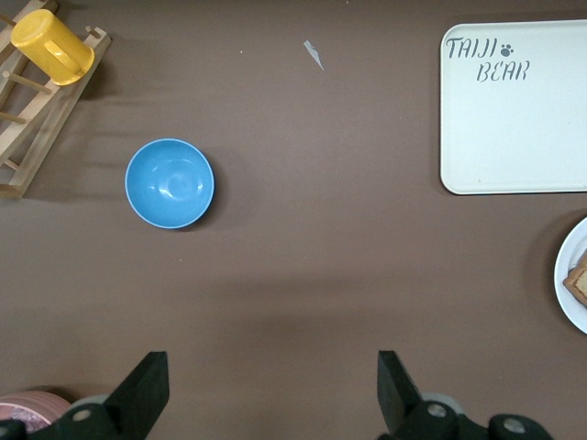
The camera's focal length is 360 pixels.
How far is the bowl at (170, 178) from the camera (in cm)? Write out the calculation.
Actual size ≈ 13.6 cm
Edges: (169, 138), (169, 228)
Apparent size = 228 − 138 = 90 px
Distance = focal length × actual size / apparent size = 360 × 13.6 / 90 = 54.4 cm
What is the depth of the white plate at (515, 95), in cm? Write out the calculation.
Actual size ≈ 26.4 cm
Edges: (513, 23), (513, 192)
Apparent size = 192 − 23 = 169 px
Distance = focal length × actual size / apparent size = 360 × 26.4 / 169 = 56.2 cm
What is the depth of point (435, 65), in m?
0.560
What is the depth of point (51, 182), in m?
0.581
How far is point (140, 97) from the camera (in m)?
0.570
